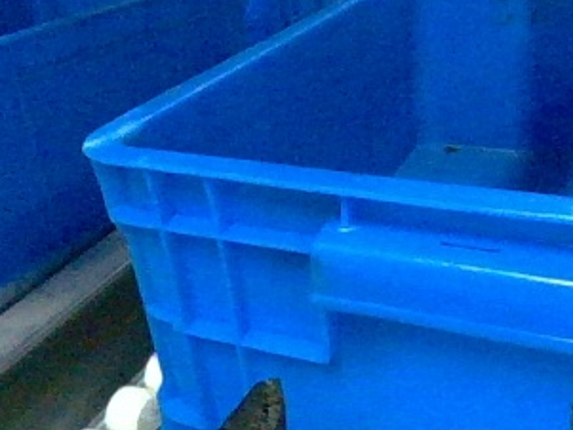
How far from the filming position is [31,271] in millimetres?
573

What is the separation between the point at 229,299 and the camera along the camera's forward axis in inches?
12.29

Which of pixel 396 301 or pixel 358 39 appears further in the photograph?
pixel 358 39

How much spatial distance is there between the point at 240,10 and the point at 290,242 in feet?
1.710

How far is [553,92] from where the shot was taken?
2.085ft

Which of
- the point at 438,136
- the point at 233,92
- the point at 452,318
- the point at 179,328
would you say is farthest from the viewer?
the point at 438,136

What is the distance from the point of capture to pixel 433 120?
692 millimetres

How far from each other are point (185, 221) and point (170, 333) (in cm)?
6.8

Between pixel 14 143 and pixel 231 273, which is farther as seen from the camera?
pixel 14 143

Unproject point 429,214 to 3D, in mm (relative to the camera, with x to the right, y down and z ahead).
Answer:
(48, 0, 254)

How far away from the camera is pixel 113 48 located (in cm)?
60.7

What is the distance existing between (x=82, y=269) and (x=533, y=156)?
1.284ft

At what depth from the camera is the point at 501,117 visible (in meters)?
0.667

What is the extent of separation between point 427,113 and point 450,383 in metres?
0.441

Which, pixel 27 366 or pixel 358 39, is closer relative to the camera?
pixel 27 366

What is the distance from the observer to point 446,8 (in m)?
0.641

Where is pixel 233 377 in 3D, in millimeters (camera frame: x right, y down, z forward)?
(-24, 73, 341)

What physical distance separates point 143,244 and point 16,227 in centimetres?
26.8

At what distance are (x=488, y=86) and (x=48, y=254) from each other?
0.392 meters

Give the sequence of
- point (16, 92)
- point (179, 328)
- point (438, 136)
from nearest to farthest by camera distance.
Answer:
point (179, 328), point (16, 92), point (438, 136)

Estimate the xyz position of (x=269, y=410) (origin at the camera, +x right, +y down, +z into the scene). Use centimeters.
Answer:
(-0.2, 2.6, 10.0)

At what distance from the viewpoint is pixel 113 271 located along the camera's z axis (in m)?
0.526

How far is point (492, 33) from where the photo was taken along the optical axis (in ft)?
2.080
